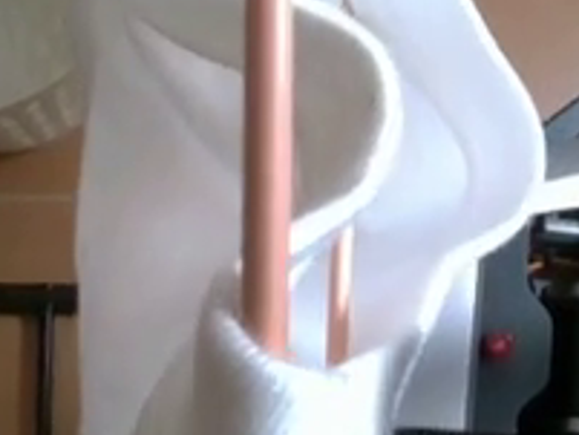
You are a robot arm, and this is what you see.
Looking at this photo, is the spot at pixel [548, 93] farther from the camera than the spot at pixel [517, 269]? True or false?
true
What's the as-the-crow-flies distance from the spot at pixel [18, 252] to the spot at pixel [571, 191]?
27.8 inches
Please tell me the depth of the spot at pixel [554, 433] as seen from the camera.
43.5 inches
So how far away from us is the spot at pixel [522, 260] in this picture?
41.9 inches
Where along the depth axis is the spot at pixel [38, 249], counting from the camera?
49.2 inches
